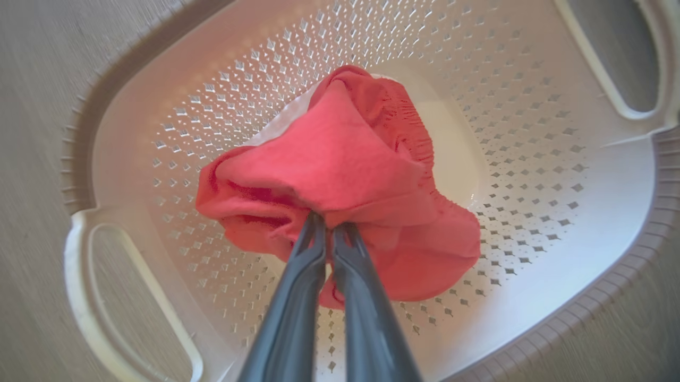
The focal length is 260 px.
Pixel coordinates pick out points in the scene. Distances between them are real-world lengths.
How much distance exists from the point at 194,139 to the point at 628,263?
0.280 meters

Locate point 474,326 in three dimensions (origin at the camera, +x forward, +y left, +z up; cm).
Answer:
(16.7, -8.8, -9.3)

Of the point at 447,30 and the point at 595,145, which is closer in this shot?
the point at 595,145

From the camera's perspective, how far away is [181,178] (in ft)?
0.659

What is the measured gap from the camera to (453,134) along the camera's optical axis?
25.9 centimetres

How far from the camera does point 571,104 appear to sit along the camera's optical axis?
156 millimetres

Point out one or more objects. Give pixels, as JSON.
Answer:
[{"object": "red clothing", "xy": [340, 158]}]

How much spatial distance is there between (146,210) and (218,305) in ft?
0.297

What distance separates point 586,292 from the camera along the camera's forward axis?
0.141m

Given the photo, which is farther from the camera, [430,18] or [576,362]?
[576,362]

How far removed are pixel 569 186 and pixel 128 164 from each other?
0.921 ft

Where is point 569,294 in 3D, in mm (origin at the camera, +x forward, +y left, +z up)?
(146, -134, -64)

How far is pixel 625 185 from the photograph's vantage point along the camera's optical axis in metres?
0.139

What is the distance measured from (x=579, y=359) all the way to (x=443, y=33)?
15.36 inches

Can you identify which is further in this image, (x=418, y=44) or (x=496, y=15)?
(x=418, y=44)

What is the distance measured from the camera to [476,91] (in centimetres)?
21.0

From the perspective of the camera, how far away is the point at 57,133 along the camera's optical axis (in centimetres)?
29.9

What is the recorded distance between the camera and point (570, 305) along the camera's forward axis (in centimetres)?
14.1
